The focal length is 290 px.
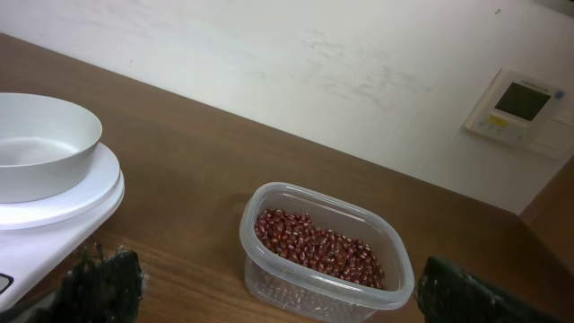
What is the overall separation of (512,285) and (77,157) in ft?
1.88

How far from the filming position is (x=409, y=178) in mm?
639

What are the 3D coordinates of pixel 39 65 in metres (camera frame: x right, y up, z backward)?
(-0.442, 0.171, -0.519)

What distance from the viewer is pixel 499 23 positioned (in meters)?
0.50

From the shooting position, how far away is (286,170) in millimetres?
492

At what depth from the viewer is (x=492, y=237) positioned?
0.53 m

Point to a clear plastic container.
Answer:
(268, 202)

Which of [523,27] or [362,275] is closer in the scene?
[362,275]

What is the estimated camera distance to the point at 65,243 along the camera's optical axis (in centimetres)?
23.5

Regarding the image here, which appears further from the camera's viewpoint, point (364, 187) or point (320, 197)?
point (364, 187)

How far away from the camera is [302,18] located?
0.53 metres

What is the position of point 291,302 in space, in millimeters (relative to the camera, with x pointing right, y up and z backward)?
(6, -128, -262)

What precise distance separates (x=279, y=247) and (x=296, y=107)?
392 millimetres

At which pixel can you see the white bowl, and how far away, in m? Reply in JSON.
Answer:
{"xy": [40, 143], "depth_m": 0.291}

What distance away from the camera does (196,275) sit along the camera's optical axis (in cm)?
27.4

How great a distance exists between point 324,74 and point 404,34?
0.522ft

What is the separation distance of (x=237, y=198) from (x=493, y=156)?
21.83 inches

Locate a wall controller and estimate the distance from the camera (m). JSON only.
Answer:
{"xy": [519, 102], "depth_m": 0.545}

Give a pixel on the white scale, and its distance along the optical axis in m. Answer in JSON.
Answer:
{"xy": [85, 205], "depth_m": 0.255}

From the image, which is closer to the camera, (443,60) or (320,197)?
(320,197)

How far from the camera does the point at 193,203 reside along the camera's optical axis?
354 millimetres
